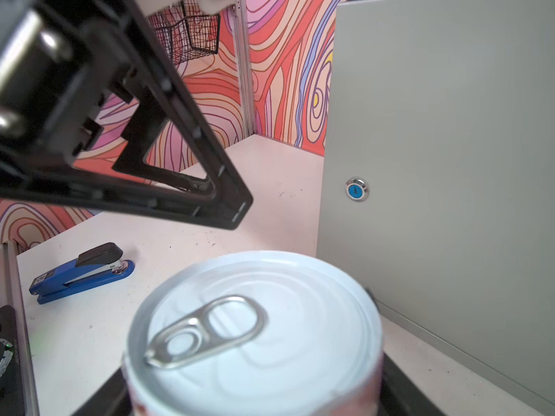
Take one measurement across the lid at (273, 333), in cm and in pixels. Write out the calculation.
Physical size ≈ 7.4 cm
Edge pixels: (129, 333), (381, 333)
Size in pixels = 381 − 129 = 252 px
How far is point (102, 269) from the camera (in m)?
0.407
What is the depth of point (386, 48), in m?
0.180
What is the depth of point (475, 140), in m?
0.172
